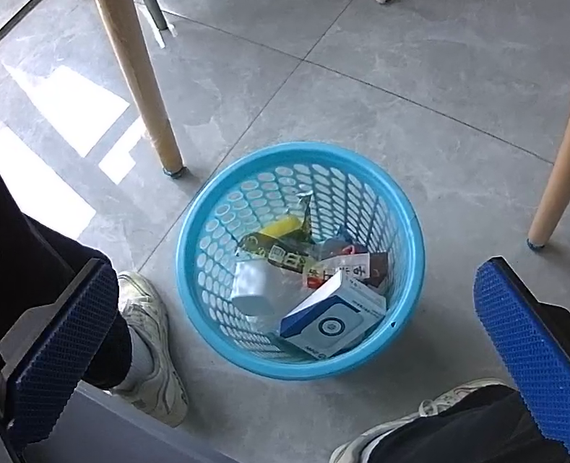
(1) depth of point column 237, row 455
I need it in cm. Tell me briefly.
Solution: Its depth is about 63.0 centimetres.
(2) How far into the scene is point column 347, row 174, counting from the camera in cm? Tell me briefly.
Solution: The camera is 52.9 centimetres from point column 347, row 174.
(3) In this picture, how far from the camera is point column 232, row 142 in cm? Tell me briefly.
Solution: Maybe 84.9 centimetres.
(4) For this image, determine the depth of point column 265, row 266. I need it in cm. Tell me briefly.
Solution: 57.5 centimetres or so.
